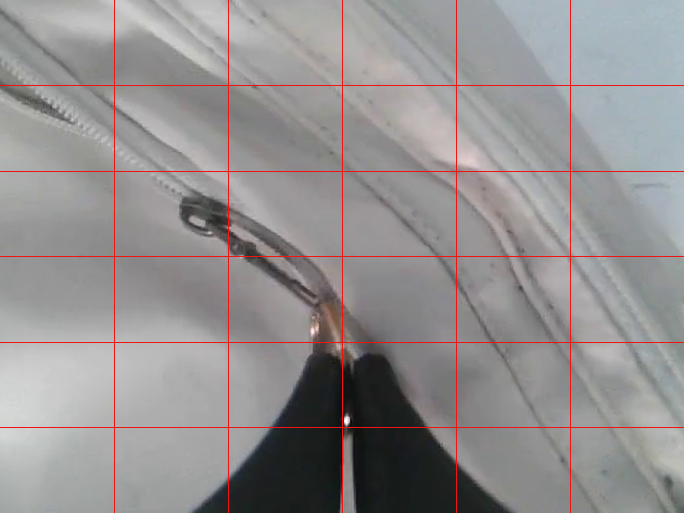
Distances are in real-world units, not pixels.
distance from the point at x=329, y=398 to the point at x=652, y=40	9 inches.
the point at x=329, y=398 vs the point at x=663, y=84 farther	The point at x=663, y=84.
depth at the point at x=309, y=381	4 inches.
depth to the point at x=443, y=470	3 inches.
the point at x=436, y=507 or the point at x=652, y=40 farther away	The point at x=652, y=40.
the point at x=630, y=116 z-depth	10 inches.
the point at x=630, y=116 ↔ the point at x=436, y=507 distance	9 inches.
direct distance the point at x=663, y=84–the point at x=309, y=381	8 inches.
